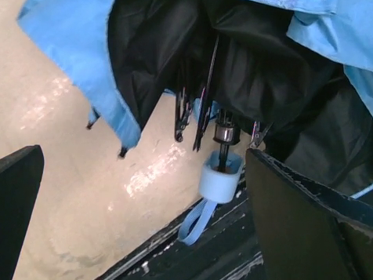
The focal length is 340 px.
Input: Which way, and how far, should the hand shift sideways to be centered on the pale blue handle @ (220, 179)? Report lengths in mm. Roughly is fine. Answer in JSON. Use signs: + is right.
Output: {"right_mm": 50}
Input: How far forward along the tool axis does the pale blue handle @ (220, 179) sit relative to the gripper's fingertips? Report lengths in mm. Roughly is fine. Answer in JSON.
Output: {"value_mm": 36}
